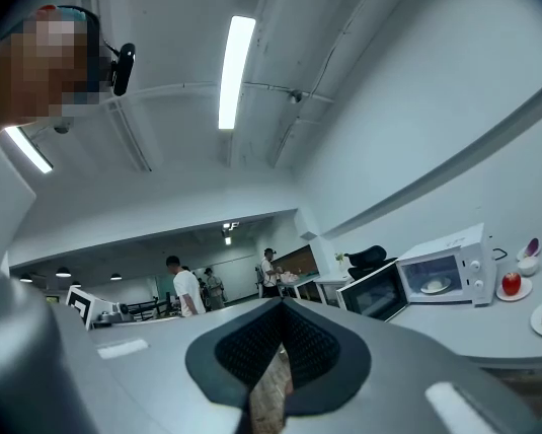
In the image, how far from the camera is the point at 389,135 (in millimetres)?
1249

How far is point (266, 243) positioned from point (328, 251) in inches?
114.76

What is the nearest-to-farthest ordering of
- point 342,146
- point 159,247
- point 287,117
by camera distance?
point 342,146
point 287,117
point 159,247

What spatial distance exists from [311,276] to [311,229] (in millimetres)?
1073

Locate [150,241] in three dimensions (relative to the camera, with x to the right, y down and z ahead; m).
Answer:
(-4.565, 0.881, 5.030)

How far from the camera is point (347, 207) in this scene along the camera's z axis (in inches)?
80.65

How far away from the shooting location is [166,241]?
5203 millimetres

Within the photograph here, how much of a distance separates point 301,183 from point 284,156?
0.65m

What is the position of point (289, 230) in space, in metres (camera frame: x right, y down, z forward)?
(0.473, 0.357, 3.951)

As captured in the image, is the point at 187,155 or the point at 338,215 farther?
the point at 187,155

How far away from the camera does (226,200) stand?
2.68 meters

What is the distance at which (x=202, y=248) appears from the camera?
5425 millimetres

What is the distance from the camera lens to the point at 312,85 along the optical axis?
1584 mm

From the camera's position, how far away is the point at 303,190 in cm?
308.2

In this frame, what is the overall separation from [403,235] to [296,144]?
7.708 ft

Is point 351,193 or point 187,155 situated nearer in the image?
point 351,193

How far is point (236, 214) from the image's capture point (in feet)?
8.65

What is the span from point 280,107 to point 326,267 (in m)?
2.84

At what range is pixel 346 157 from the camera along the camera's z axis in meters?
1.88

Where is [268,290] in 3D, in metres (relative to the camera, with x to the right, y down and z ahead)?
(-0.079, 1.905, 3.730)

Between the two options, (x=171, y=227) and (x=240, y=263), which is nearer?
(x=171, y=227)

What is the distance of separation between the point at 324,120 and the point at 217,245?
17.053 feet

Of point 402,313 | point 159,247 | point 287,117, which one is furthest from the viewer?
point 159,247
